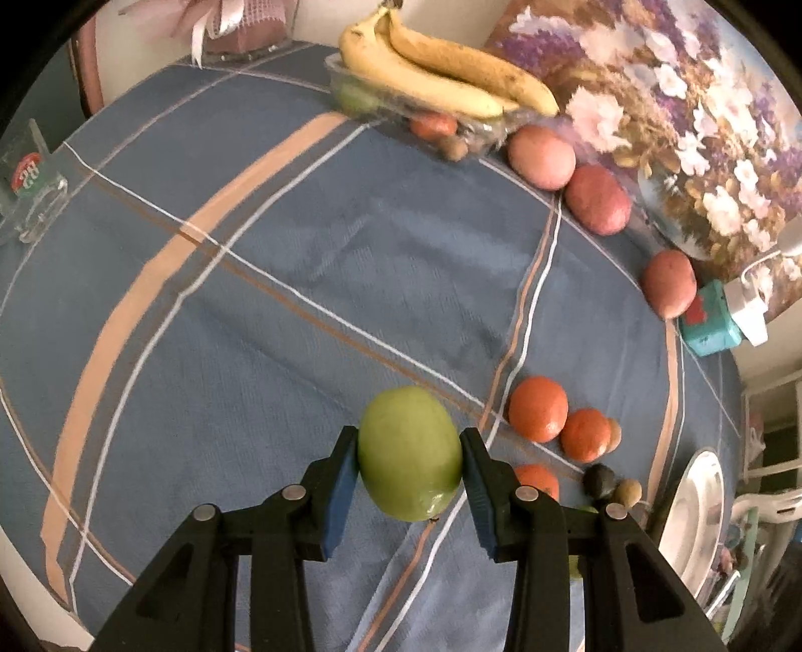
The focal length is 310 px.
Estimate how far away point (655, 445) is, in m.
0.206
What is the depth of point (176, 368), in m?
0.130
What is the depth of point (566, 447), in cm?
17.1
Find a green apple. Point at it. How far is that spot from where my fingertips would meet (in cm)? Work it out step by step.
Where the fingertips would meet: at (404, 431), depth ≈ 13.1 cm
Green apple: at (407, 444), depth ≈ 9.4 cm
Ahead = object depth - fingertip depth = 9.4 - 13.1 = -3.7 cm
Right of the fingertips ≈ 0.1 cm
Down from the fingertips ≈ -0.5 cm
Straight-line distance = √(ahead² + right² + down²) = √((-3.7)² + 0.1² + (-0.5)²) = 3.7 cm
